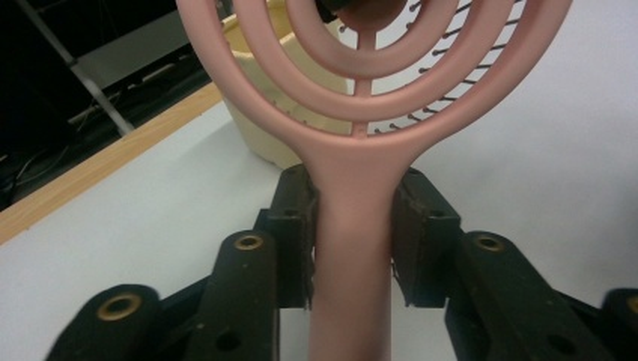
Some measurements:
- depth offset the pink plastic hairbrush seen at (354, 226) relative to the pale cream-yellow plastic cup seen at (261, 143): -19 cm.
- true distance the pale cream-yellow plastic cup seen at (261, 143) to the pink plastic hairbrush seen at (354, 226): 20 cm.
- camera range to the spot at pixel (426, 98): 7 cm.
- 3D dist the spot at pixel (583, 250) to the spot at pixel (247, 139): 25 cm.
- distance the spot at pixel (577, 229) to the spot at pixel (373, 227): 18 cm.
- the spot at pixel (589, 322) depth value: 6 cm.
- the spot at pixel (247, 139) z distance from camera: 28 cm.
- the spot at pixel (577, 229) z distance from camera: 20 cm.
